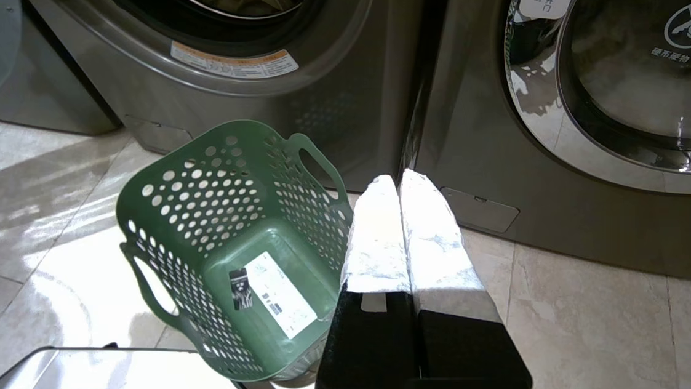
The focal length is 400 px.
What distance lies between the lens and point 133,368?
1.816ft

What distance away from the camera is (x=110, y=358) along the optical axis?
0.56 m

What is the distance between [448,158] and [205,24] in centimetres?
52.5

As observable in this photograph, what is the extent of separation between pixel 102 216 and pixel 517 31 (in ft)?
3.17

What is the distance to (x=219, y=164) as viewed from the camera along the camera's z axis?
2.429 ft

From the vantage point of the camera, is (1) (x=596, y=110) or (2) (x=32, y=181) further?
(2) (x=32, y=181)

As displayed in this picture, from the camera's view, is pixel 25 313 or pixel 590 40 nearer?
pixel 590 40

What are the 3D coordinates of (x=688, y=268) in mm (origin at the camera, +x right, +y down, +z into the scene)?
(763, 165, 825)

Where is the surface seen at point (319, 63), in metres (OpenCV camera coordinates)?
(-0.044, -0.224, 0.680)

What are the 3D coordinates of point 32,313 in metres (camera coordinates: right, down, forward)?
(-0.658, 0.251, 0.849)

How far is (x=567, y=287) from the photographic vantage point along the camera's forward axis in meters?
0.86

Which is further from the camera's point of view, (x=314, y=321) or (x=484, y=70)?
(x=314, y=321)

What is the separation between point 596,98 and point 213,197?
675 mm

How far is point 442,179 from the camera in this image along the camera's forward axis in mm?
791

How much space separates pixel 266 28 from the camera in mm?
716

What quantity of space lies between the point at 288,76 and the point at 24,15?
0.53 meters

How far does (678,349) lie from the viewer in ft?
2.61

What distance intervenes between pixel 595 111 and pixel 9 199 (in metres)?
1.27

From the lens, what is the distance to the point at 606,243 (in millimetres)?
795

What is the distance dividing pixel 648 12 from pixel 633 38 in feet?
0.11

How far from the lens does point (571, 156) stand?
0.60 meters
